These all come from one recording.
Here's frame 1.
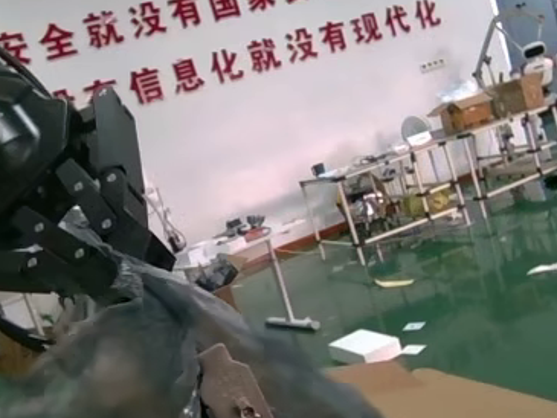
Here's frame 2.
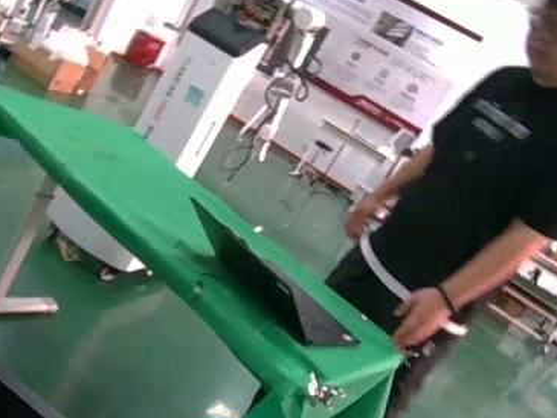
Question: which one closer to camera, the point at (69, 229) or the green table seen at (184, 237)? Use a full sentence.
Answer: Of the point at (69, 229) and the green table seen at (184, 237), the lower depth value goes to the green table seen at (184, 237).

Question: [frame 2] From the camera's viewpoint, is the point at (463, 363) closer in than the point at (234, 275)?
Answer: No.

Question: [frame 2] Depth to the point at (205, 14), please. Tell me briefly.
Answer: The point at (205, 14) is at a depth of 2.57m.

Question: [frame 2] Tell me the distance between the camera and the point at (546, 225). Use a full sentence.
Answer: Along the camera's viewing axis, the point at (546, 225) is 1.40m out.

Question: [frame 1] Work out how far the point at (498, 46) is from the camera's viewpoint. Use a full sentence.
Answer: The z-distance from the camera to the point at (498, 46) is 6.09m.

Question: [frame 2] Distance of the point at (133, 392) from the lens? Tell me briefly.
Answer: The point at (133, 392) appears at a camera distance of 1.89m.

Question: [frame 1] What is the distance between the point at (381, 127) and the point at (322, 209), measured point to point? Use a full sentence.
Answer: The point at (381, 127) and the point at (322, 209) sit about 0.97m from each other.

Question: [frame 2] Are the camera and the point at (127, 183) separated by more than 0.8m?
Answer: Yes.

